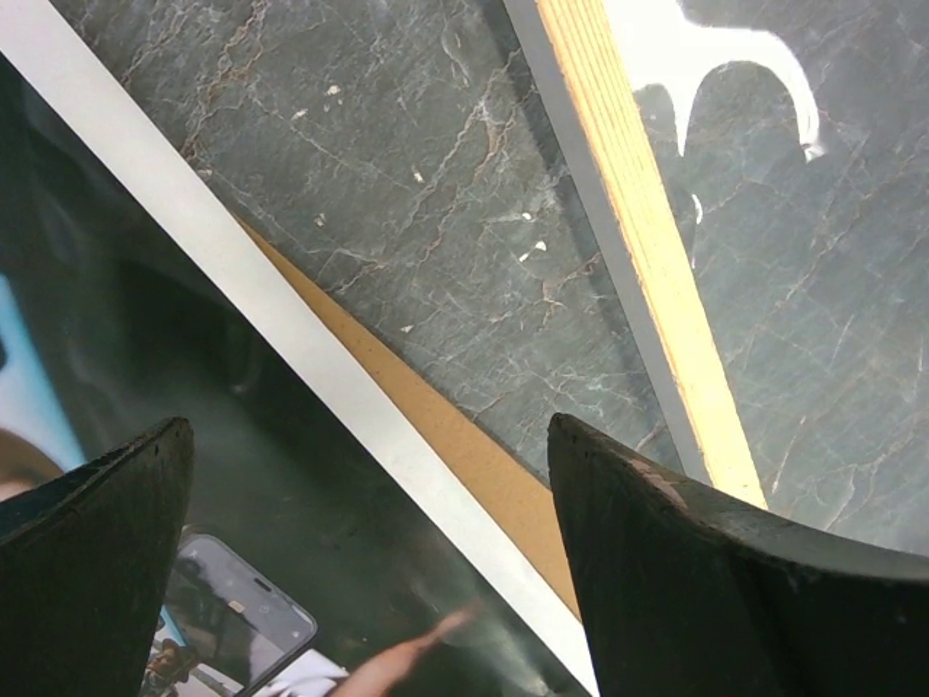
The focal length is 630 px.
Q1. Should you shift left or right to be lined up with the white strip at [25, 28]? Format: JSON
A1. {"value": "left"}

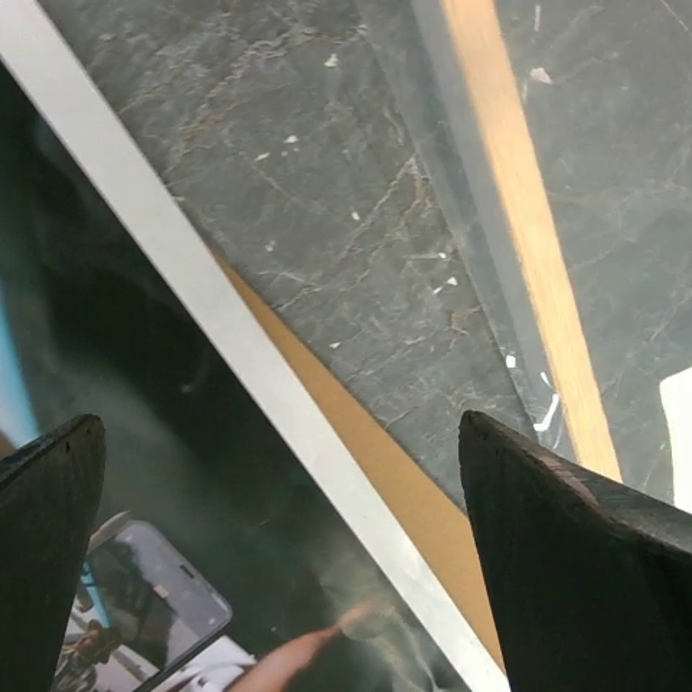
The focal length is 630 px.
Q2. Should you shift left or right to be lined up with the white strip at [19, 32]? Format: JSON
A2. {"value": "left"}

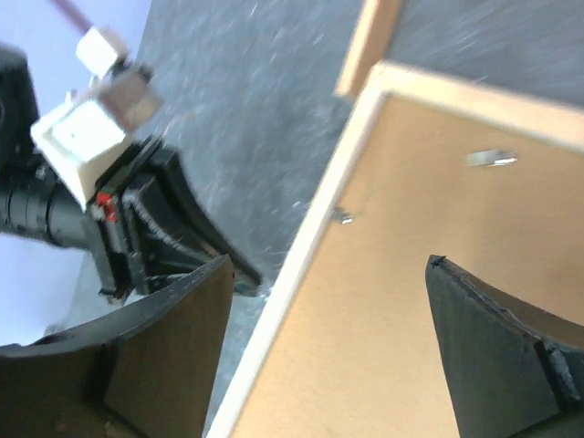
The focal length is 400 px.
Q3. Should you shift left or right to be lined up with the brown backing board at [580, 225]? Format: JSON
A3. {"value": "right"}

